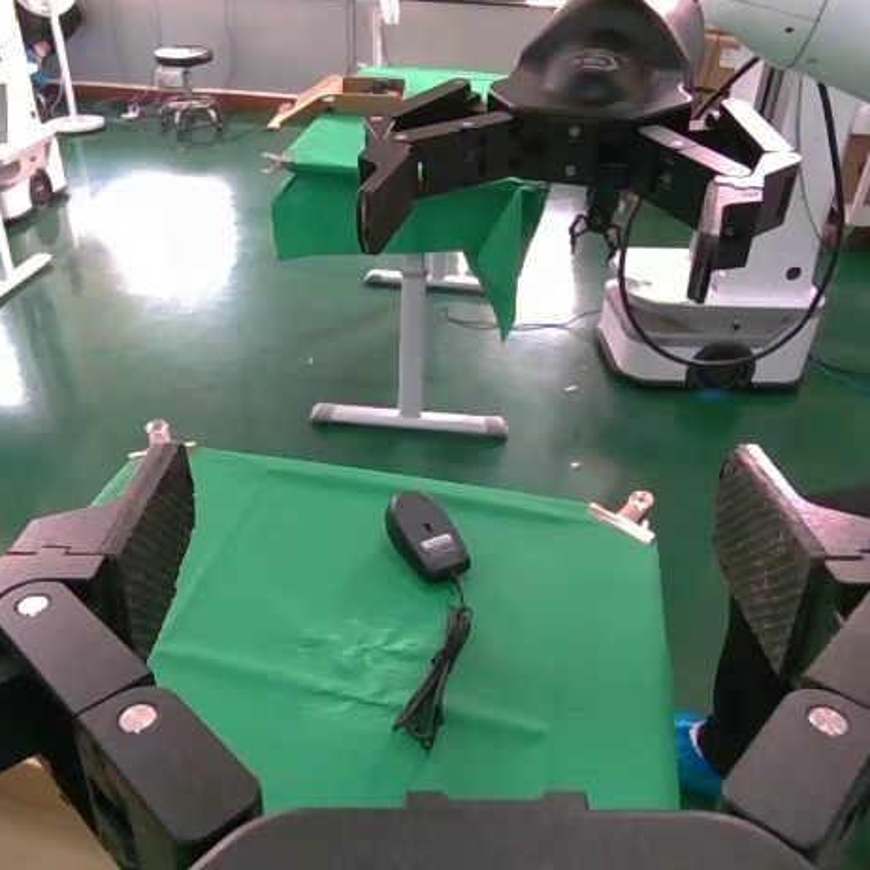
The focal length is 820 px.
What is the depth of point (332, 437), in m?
2.254
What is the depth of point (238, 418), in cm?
230.1
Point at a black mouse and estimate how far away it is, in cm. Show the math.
Position in the image: (428, 533)
Edge pixels: (400, 554), (449, 520)
Apparent size = sqrt((449 - 400)**2 + (554 - 520)**2) = 60 px
Real size ~ 6.0 cm
Distance = focal length * real size / apparent size = 820 * 6.0 / 60 = 82.0 cm
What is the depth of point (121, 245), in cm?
329.1
